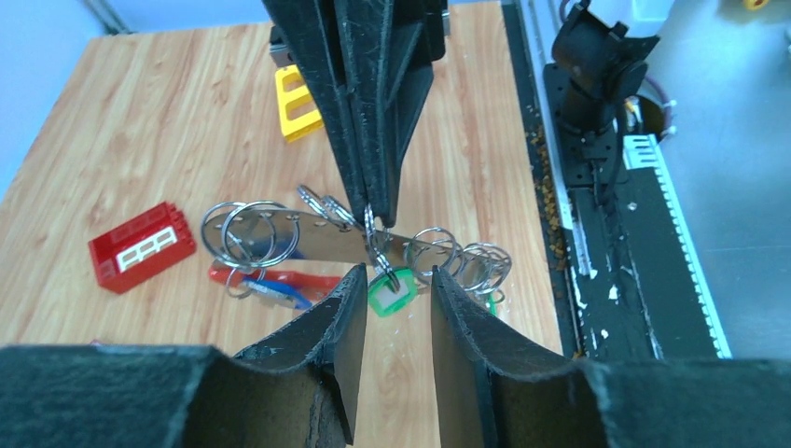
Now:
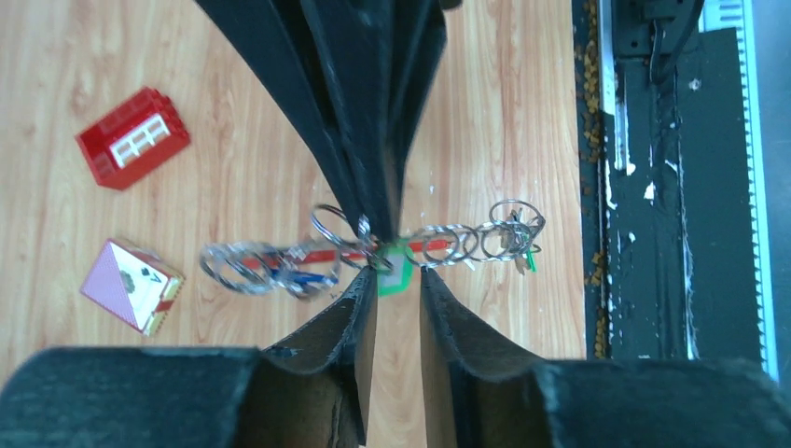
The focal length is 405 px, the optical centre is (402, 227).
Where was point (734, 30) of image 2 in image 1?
[653, 168]
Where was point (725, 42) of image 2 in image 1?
[648, 177]
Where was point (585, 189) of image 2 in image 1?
[556, 293]
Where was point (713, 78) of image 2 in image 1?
[645, 202]
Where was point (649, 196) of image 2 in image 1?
[613, 297]
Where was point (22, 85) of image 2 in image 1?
[47, 201]
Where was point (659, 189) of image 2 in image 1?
[621, 290]
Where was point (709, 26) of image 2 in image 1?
[633, 166]
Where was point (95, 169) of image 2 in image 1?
[99, 272]
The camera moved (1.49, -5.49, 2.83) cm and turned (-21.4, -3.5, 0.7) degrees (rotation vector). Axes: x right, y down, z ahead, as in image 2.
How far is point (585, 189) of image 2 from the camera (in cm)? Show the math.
Match in image 1: (556, 293)
Lens distortion: small
Without the rotation = (556, 293) rotated by (21.4, 3.5, -0.7) degrees = (587, 137)
Parallax in y = 137 - 189 = -52 px
Pixels from centre = 137 - 227 = -90 px
Depth = (focal length * move down - pixels from centre * move ahead) / parallax = (405 * (-5.49) - (-90) * 2.83) / (-52) = (-2223.45 - (-254.7)) / (-52) = -1968.75 / (-52) = 37.9 cm
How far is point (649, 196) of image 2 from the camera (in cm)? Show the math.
Match in image 1: (613, 297)
Lens distortion: small
Without the rotation = (613, 297) rotated by (21.4, 3.5, -0.7) degrees = (647, 141)
Parallax in y = 141 - 196 = -55 px
Pixels from centre = 141 - 227 = -86 px
Depth = (focal length * move down - pixels from centre * move ahead) / parallax = (405 * (-5.49) - (-86) * 2.83) / (-55) = (-2223.45 - (-243.38)) / (-55) = -1980.07 / (-55) = 36.0 cm
